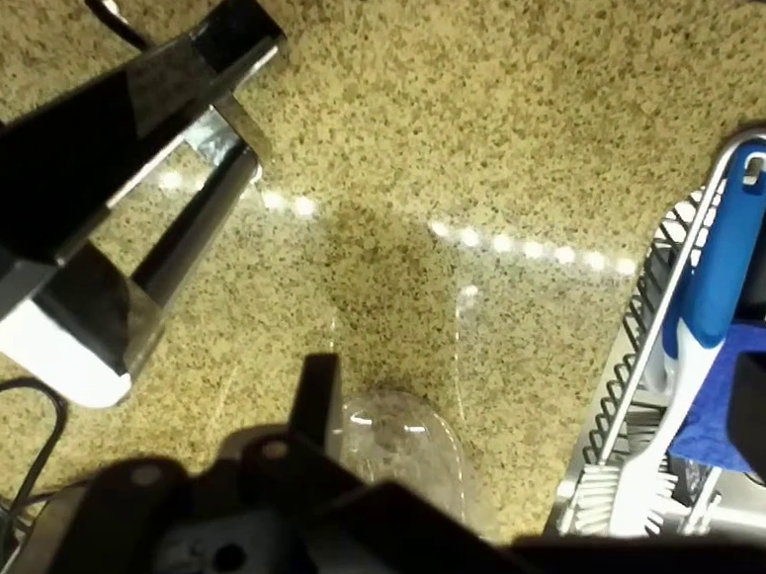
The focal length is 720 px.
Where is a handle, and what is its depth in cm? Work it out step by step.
Pixel: (707, 310)
Endpoints: (696, 340), (763, 141)
Apparent span = √((763 - 696)² + (340 - 141)²) = 210 px
True span ≈ 12.0 cm
Distance = focal length × true span / apparent span = 720 × 12.0 / 210 = 41.1 cm
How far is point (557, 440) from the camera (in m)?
0.52
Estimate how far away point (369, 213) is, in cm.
44.1
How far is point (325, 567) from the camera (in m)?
0.10
